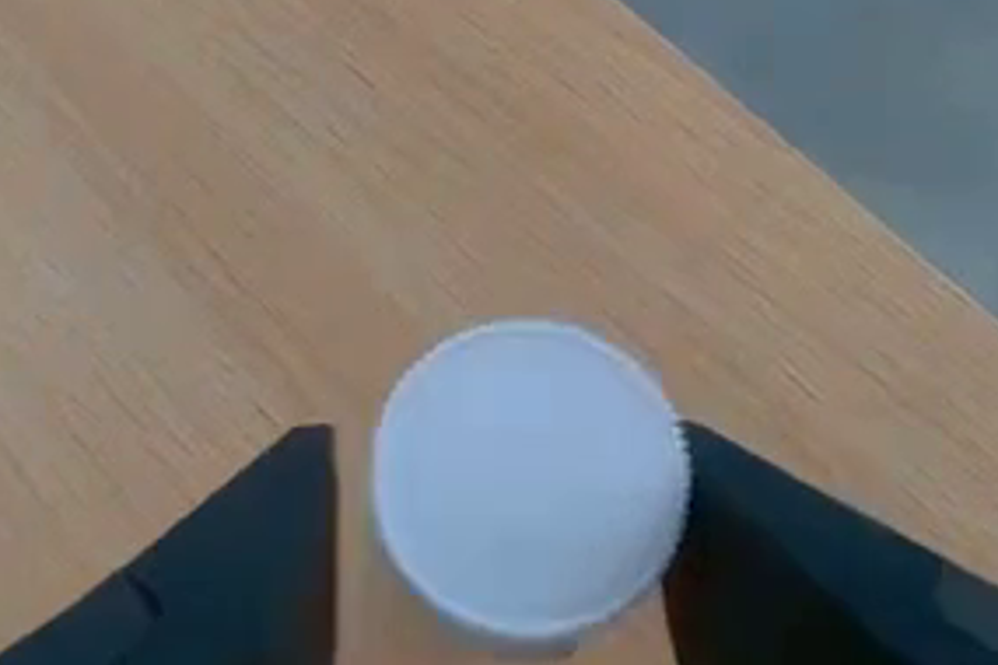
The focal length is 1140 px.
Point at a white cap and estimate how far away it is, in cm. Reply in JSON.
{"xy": [534, 477], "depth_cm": 9.2}
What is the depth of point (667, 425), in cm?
9.4
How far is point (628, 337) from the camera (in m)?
0.16
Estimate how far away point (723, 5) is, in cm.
122.1
